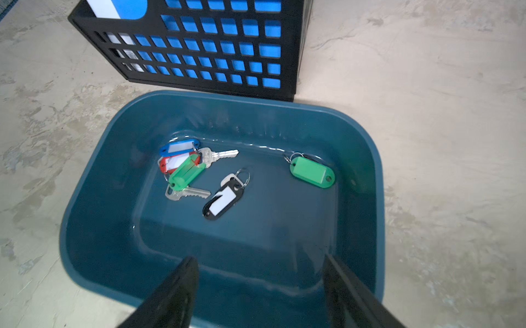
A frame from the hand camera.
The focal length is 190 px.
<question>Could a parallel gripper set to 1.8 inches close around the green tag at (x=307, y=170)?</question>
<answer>yes</answer>
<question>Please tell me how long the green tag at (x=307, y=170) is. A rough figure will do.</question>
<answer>around 2 inches</answer>
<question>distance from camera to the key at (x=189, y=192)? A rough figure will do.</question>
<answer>around 8 inches</answer>
